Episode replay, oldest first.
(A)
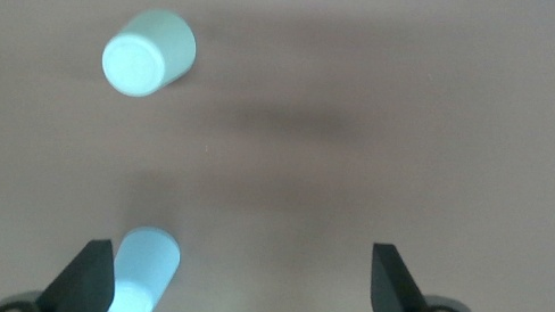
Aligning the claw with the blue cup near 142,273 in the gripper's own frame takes 12.8cm left and 16.6cm down.
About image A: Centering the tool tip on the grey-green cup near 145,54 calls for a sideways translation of 9.9cm left.
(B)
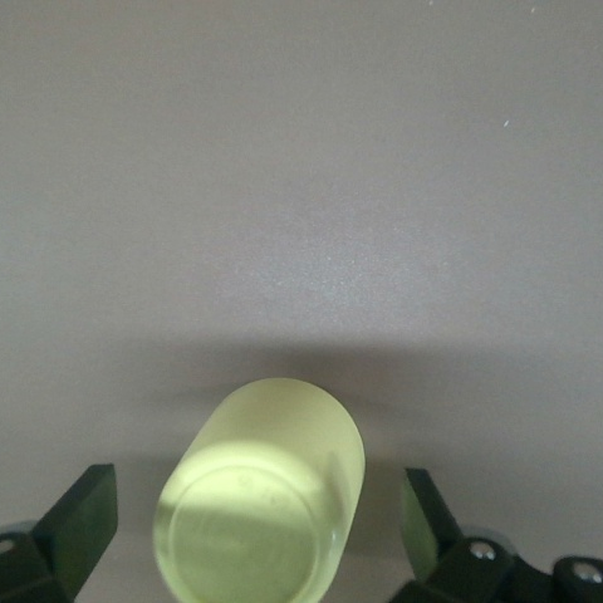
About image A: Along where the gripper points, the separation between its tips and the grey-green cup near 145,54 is 22.2cm.
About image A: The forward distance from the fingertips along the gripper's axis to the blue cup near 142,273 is 28.5cm.
